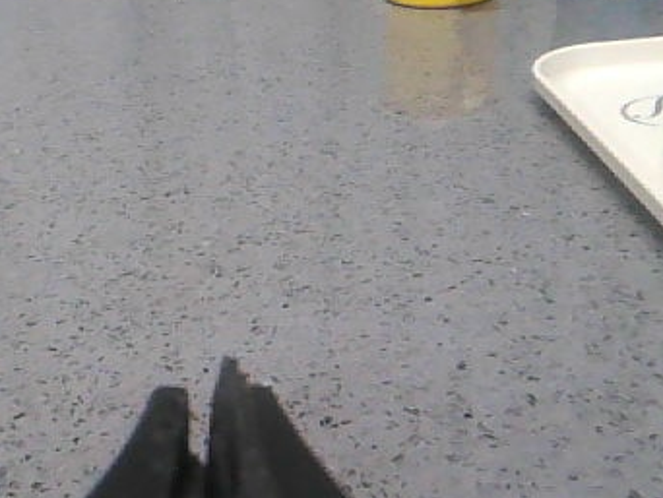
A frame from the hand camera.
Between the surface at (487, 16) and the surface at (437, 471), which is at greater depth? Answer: the surface at (487, 16)
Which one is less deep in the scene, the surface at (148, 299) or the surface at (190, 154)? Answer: the surface at (148, 299)
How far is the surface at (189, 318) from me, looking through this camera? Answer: 27.1 centimeters
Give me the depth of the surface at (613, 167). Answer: 33.5 centimeters
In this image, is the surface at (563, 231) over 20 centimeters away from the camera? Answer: yes
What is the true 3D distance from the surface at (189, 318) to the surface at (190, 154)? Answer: 12.6 centimeters
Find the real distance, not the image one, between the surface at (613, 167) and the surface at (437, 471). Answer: 16.1 centimeters
